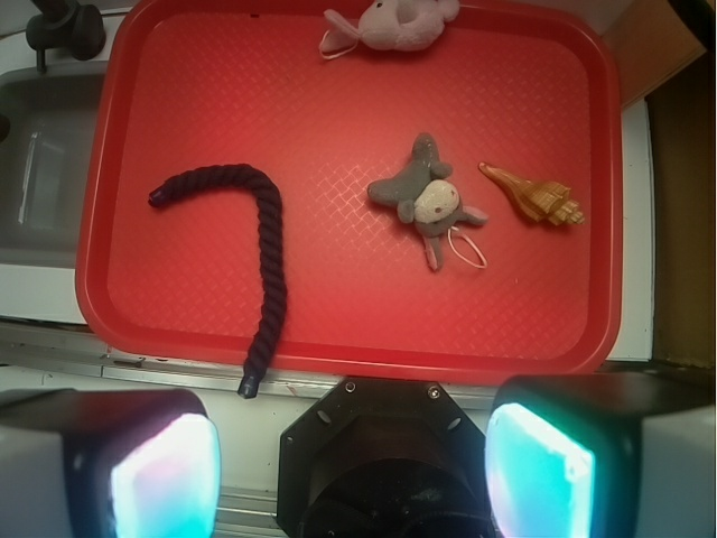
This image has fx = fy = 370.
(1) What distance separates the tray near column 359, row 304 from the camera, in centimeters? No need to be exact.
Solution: 28 cm
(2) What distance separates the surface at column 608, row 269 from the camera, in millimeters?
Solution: 260 mm
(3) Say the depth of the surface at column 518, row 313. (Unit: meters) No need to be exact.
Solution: 0.27 m
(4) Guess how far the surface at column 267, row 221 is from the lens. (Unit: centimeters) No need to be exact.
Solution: 27 cm
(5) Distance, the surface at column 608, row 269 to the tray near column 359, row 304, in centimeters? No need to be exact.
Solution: 19 cm
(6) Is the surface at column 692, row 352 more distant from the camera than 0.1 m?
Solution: Yes
